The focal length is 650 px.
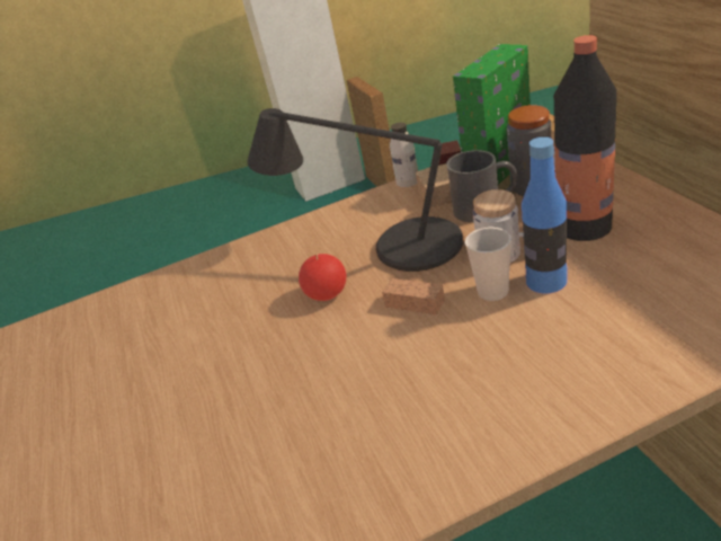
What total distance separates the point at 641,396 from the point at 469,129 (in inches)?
23.15

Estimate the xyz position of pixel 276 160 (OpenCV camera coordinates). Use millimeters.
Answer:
(-142, -186, 1100)

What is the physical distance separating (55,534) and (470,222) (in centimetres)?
78.8

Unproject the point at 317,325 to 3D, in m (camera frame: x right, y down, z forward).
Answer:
(-0.067, 0.085, 1.009)

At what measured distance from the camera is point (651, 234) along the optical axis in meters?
1.029

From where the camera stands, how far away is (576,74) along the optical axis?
0.917m

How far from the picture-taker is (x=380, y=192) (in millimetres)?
1314

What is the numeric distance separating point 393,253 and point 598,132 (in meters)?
0.369

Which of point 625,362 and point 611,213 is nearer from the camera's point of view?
point 625,362

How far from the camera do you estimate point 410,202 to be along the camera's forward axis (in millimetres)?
1257

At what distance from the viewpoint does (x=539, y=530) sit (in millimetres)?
1673

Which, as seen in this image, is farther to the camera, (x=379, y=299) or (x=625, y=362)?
(x=379, y=299)

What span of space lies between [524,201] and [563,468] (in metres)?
0.364

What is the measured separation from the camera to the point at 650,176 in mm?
1353

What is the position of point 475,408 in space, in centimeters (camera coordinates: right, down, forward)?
(14.4, 17.3, 81.4)

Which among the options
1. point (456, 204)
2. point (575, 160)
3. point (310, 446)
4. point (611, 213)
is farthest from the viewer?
point (456, 204)

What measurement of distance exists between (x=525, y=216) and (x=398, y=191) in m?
0.432

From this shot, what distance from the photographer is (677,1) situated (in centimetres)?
112.4

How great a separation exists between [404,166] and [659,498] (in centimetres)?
112.1

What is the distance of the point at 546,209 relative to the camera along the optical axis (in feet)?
2.896

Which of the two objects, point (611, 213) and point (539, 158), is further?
point (611, 213)

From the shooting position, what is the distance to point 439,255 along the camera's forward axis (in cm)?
106.5

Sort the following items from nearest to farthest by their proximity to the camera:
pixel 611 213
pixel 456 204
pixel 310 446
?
1. pixel 310 446
2. pixel 611 213
3. pixel 456 204
